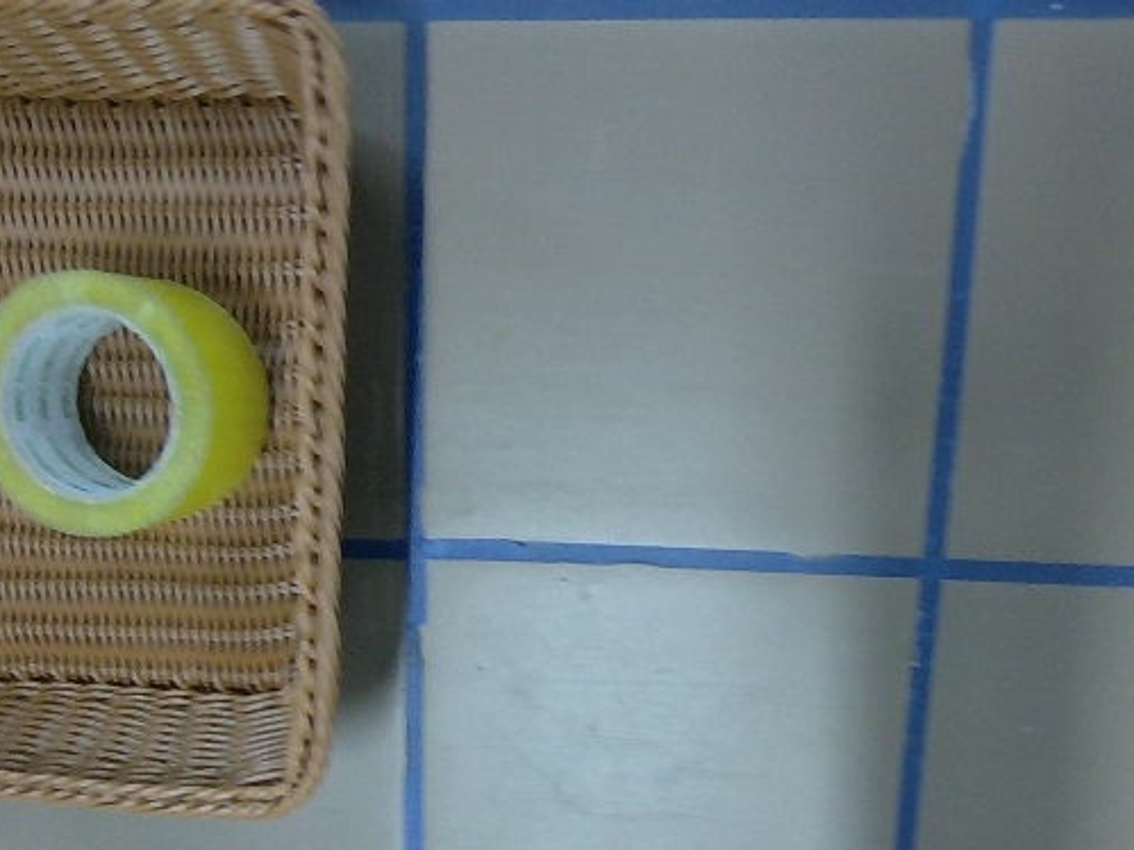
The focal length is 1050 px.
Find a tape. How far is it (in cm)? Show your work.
Position in the image: (35, 342)
Edge pixels: (115, 276), (115, 535)
Size in pixels = 535 − 276 = 259 px
Physical size ≈ 10.8 cm
Distance = focal length × physical size / size in pixels = 1050 × 10.8 / 259 = 43.8 cm
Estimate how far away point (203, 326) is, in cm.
44.6
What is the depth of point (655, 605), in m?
0.490
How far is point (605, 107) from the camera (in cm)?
45.2
